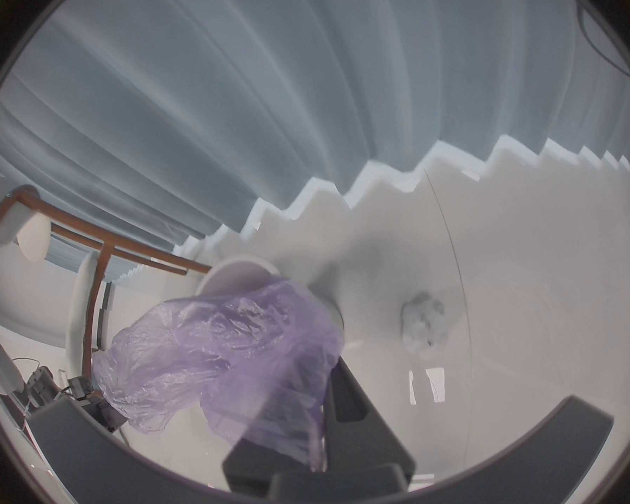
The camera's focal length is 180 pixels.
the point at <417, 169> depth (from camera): 16.0 inches
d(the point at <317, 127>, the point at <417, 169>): 11.2 inches
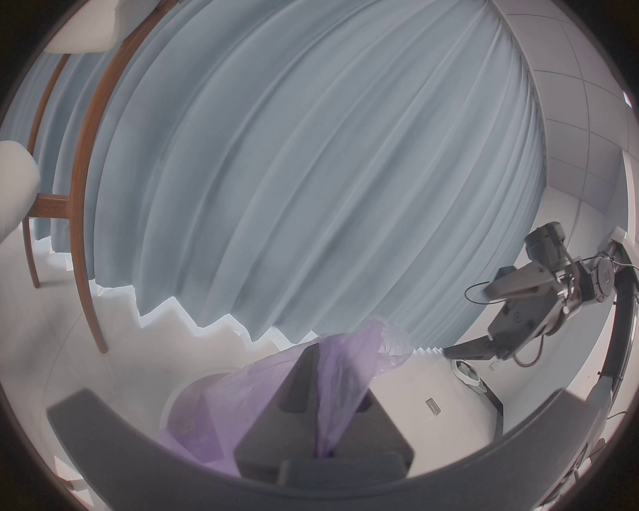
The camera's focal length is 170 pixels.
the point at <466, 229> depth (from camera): 27.6 inches
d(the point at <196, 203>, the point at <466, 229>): 43.4 inches
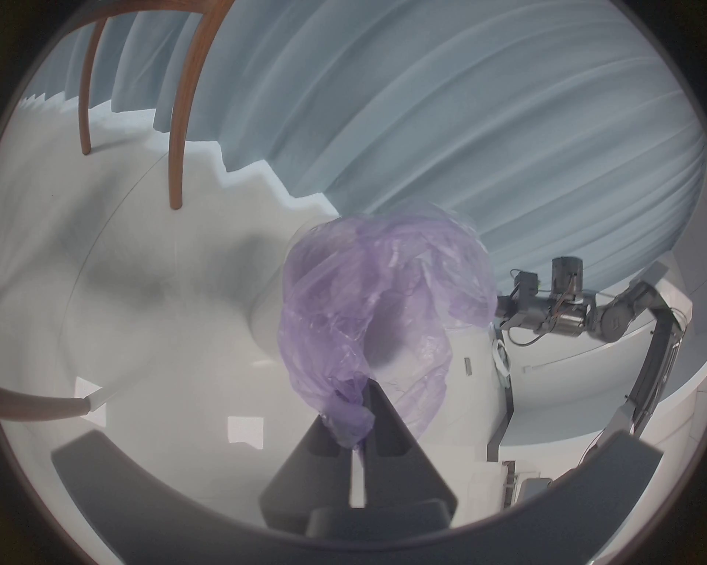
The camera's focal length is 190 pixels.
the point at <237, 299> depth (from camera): 13.7 inches
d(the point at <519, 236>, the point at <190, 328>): 43.1 inches
